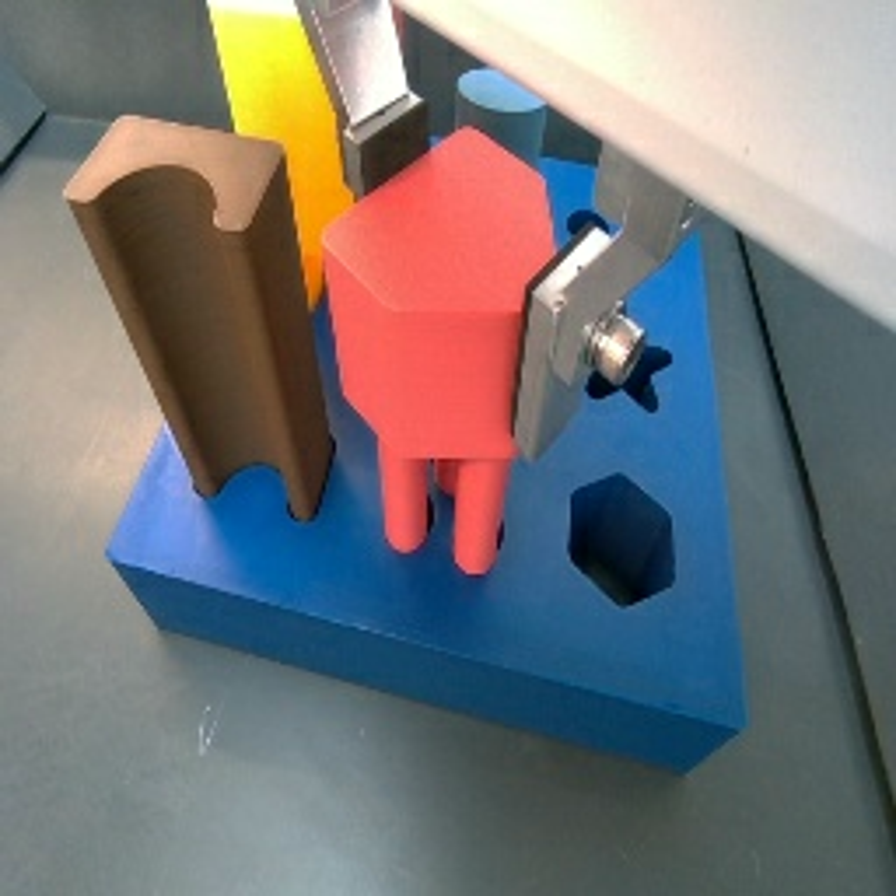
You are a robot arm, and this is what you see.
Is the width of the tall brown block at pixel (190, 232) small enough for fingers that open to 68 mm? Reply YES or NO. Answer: YES
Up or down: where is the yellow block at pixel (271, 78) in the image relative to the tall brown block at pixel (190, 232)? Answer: up
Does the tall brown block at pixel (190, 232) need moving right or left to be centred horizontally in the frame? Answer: right
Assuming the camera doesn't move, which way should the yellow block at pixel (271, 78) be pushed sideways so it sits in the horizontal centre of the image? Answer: right
